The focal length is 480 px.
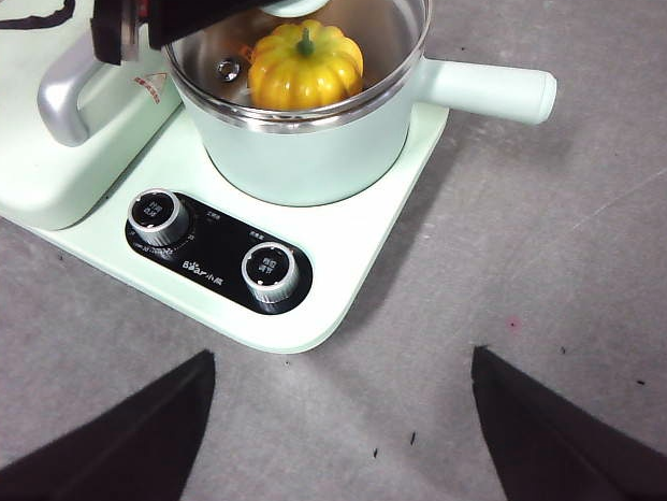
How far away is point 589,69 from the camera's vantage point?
44.6cm

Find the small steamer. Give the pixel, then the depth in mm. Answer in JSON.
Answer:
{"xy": [313, 148], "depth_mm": 277}

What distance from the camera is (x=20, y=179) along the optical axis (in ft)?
1.015

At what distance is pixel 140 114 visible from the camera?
1.115 ft

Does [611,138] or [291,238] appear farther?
[611,138]

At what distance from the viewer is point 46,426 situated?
1.084ft

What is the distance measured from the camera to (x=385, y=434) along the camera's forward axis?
0.319m

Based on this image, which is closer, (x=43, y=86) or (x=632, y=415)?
(x=43, y=86)

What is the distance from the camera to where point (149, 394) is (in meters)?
0.098

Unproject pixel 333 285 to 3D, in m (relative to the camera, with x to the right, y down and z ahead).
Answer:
(0.000, 0.022, 0.307)

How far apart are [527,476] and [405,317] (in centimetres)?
26.1

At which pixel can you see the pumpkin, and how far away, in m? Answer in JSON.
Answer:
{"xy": [306, 65], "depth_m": 0.319}

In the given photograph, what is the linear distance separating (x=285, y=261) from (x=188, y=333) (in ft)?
0.363

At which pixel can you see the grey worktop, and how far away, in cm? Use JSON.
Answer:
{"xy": [548, 240], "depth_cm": 37.4}

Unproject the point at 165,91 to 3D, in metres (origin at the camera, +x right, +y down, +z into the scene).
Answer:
(-0.120, -0.114, 0.351)

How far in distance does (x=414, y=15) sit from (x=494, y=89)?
2.56 inches

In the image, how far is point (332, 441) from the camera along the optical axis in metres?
0.319

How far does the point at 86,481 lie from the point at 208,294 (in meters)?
0.239

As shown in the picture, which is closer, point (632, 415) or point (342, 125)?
point (342, 125)

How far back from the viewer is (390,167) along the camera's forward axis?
34.5 centimetres
